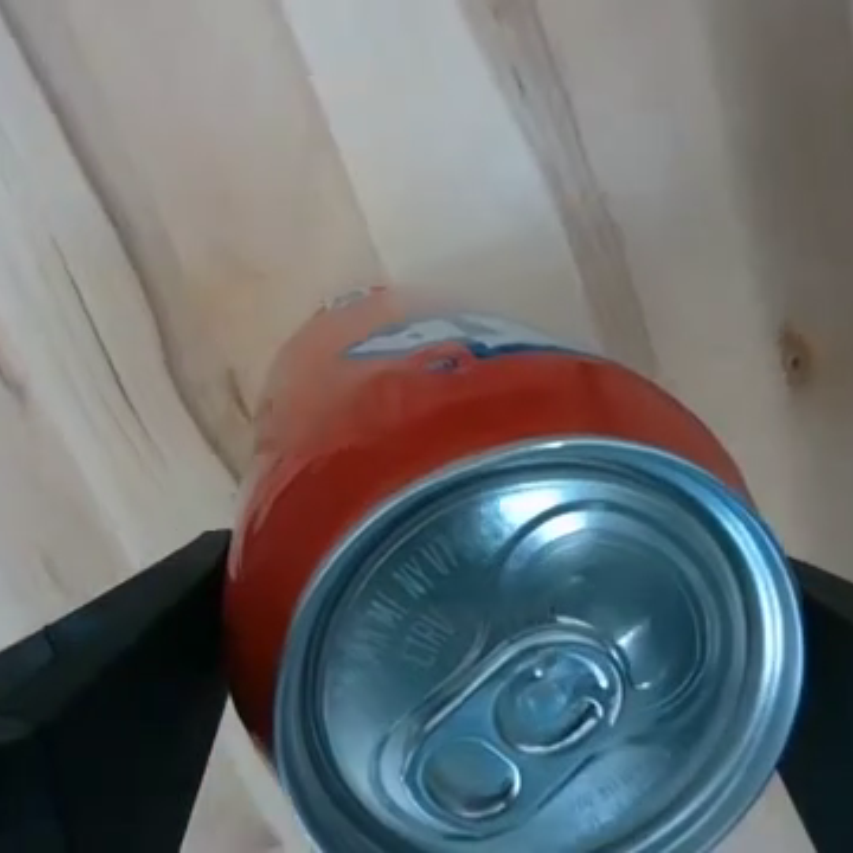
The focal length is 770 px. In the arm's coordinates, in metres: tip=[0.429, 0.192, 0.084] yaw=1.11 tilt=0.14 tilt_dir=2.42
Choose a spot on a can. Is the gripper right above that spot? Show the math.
Can: pixel (517, 648)
Spot straight below the gripper: (482, 567)
Offset right in the image ≈ -0.001 m
Offset up in the image ≈ 0.004 m
Image right, in the arm's axes = (cos(yaw), sin(yaw)) = (cos(1.11), sin(1.11)) = (0.445, 0.896)
Image up, in the arm's axes = (-sin(yaw), cos(yaw)) = (-0.896, 0.445)
Move = offset right × image right + offset up × image up = -0.001 × (0.445, 0.896) + 0.004 × (-0.896, 0.445) = (-0.004, 0.001) m
Target = tip + move = (0.429, 0.192) + (-0.004, 0.001) = (0.425, 0.193) m
Distance to move = √((-0.004)² + 0.001²) = 0.004 m
Lined up (within 0.02 m)? 0.004 < 0.02, so yes
